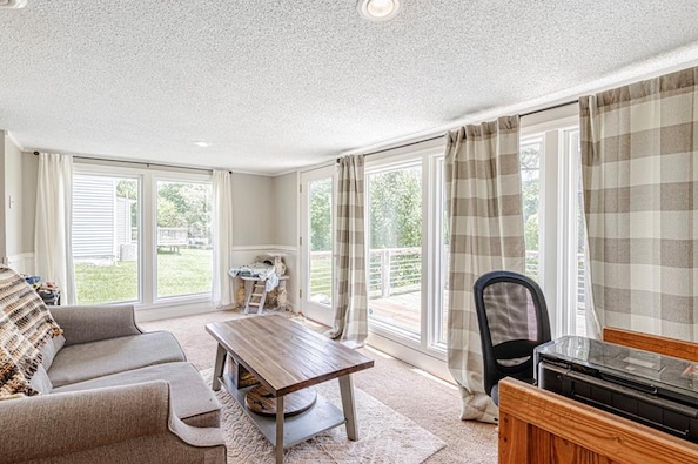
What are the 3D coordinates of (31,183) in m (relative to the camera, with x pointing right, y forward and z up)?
(-3.54, 3.65, 0.53)

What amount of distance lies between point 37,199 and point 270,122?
299cm

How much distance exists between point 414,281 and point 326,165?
1.87 meters

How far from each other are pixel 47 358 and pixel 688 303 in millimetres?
3352

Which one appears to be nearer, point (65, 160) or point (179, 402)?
point (179, 402)

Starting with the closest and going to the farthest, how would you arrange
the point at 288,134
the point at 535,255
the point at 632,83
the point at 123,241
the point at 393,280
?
1. the point at 632,83
2. the point at 535,255
3. the point at 288,134
4. the point at 393,280
5. the point at 123,241

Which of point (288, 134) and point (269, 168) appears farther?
point (269, 168)

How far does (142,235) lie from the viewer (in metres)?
4.38

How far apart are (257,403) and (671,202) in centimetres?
252

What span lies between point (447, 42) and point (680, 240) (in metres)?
1.46

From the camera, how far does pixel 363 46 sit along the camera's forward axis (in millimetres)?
1530

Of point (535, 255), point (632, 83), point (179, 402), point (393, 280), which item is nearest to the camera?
point (179, 402)

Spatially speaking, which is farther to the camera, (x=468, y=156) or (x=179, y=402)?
(x=468, y=156)

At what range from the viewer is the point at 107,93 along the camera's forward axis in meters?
2.05

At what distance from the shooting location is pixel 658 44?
1.55m

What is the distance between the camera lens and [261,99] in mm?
2171

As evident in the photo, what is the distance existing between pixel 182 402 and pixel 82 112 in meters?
2.19

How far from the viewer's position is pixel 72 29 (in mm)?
1369

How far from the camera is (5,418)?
101cm

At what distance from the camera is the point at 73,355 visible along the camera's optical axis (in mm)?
2046

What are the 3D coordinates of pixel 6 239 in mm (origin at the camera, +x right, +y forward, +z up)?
(-2969, 2831, -63)

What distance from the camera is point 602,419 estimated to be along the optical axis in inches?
24.3

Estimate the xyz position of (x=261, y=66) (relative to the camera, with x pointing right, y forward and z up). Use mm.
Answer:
(-449, 1715, 845)
